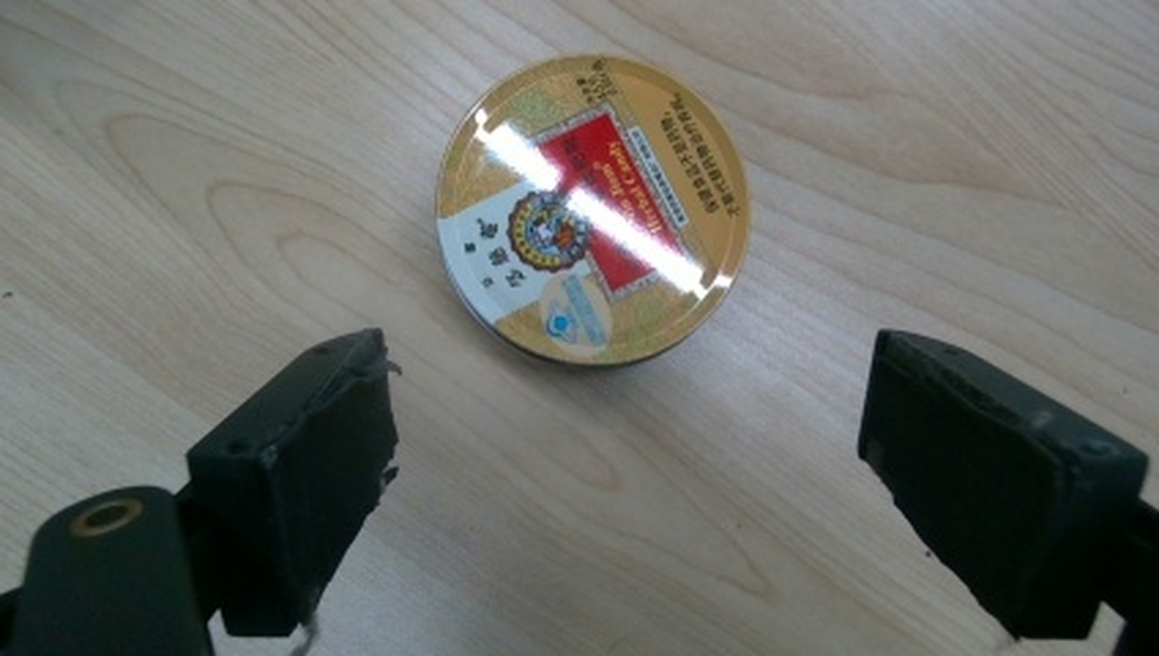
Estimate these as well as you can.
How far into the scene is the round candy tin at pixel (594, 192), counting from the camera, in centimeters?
Estimated at 12.9 cm.
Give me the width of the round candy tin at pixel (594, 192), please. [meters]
Best guess: 0.067 m.
